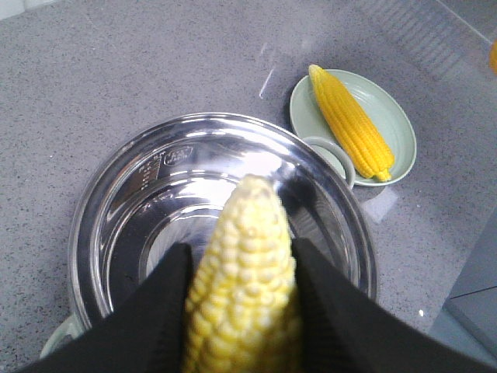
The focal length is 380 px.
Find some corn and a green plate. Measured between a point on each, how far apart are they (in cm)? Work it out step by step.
Corn: pixel (349, 122), depth ~ 51.4 cm
Green plate: pixel (385, 113), depth ~ 58.6 cm
Offset across the image ~ 7.8 cm
Depth offset = 58.6 - 51.4 = 7.2 cm
Straight-line distance = sqrt(offset across the image**2 + depth offset**2) = sqrt(7.8**2 + 7.2**2) = 10.6 cm
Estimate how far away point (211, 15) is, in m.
0.603
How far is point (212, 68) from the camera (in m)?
0.550
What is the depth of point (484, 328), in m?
1.299
